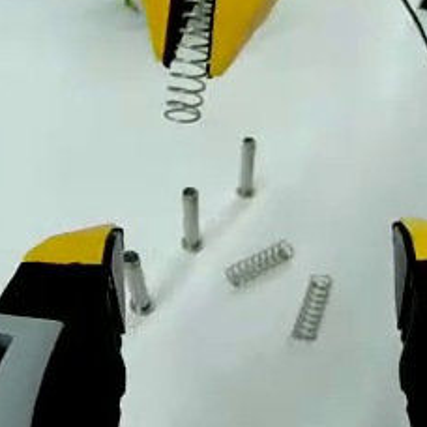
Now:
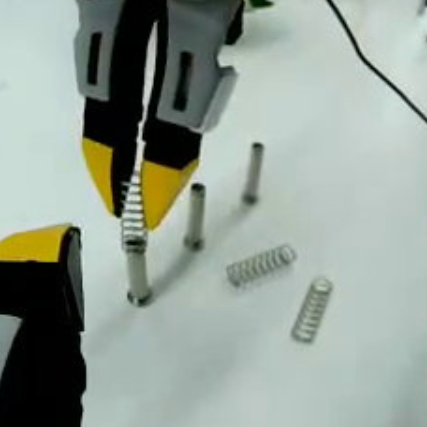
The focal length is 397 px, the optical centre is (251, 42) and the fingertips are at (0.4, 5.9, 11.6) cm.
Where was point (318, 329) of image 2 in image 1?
[319, 326]
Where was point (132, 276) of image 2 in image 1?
[132, 286]
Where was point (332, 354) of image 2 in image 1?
[331, 352]
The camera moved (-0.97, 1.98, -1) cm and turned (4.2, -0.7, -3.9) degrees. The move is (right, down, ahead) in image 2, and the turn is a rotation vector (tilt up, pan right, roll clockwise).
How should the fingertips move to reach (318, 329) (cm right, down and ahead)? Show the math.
Same point in image 1: (319, 326)
Lens distortion: too large to triangulate
Estimated depth ≈ 21.4 cm
Right of the camera ≈ 4.5 cm
Down from the camera ≈ 19.4 cm
Offset = (right, down, depth) − fingertips = (4.5, 19.4, 21.4) − (0.4, 5.9, 11.6) = (4.1, 13.5, 9.8) cm
Between the fingers? no
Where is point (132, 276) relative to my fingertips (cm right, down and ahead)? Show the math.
Same point in image 1: (132, 286)
Lens distortion: too large to triangulate
Estimated depth ≈ 20.7 cm
Right of the camera ≈ -7.4 cm
Down from the camera ≈ 14.5 cm
Offset = (right, down, depth) − fingertips = (-7.4, 14.5, 20.7) − (0.4, 5.9, 11.6) = (-7.8, 8.6, 9.1) cm
Between the fingers? no
